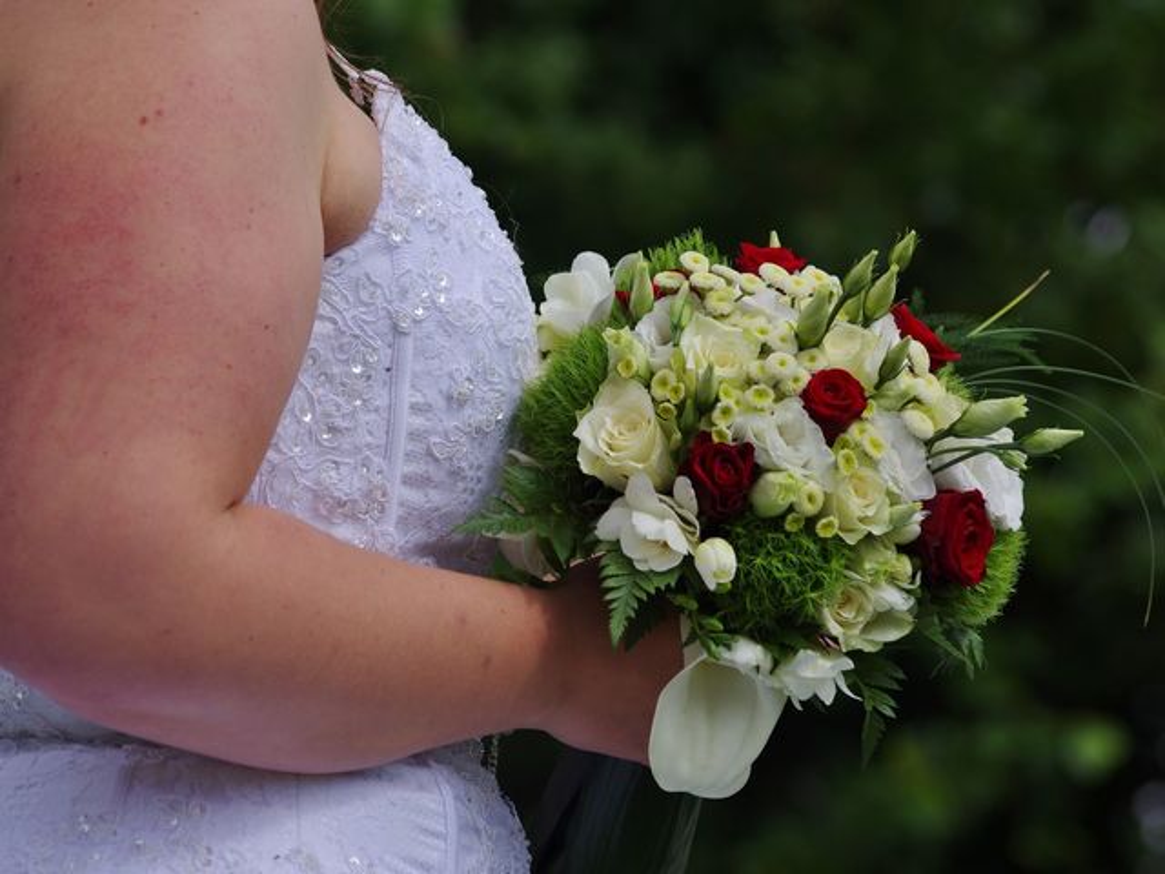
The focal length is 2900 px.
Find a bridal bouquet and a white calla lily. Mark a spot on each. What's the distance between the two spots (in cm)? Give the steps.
Bridal bouquet: at (763, 485), depth ~ 133.4 cm
White calla lily: at (710, 727), depth ~ 135.0 cm
Gap in the image plane ~ 11.6 cm
Depth gap = 135.0 - 133.4 = 1.6 cm
Total distance = sqrt(gap in the image plane**2 + depth gap**2) = sqrt(11.6**2 + 1.6**2) = 11.7 cm
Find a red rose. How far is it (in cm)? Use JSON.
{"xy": [956, 538], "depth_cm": 136.5}
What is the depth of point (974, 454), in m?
1.409
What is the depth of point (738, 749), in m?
1.358
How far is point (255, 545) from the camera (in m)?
1.187
